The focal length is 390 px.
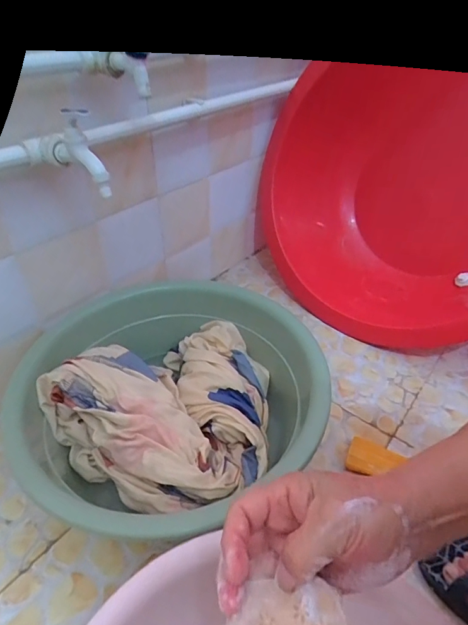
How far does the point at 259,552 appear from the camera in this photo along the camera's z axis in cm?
27.1

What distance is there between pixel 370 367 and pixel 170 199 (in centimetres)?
51.2

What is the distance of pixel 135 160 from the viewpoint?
0.65 meters

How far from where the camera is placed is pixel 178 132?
68.9 centimetres

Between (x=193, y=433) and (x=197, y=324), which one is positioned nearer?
(x=193, y=433)

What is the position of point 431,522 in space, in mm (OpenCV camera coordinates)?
(131, 139, 261)

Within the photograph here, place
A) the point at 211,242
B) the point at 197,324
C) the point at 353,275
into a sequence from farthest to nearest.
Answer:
the point at 353,275 → the point at 211,242 → the point at 197,324

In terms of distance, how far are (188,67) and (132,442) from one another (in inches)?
21.54

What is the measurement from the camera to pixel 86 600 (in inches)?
19.67

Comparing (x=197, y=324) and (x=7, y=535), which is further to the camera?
(x=197, y=324)

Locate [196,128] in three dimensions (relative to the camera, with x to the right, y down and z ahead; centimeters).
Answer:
(-6.4, -31.3, 67.3)

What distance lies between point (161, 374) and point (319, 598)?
1.439 ft

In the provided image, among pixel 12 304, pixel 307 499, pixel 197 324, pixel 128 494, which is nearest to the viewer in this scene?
pixel 307 499

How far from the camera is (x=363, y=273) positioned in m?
1.03

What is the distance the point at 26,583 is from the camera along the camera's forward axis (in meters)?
0.51

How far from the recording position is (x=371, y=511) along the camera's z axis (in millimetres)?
243

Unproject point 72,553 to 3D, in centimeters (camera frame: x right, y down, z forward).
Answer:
(-21.8, 32.7, 53.4)

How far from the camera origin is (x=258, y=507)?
0.865 ft

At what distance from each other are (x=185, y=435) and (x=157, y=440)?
0.04m

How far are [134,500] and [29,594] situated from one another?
0.546 feet

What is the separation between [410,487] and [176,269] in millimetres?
655

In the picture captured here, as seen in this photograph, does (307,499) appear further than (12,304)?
No

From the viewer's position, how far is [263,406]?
2.098 ft
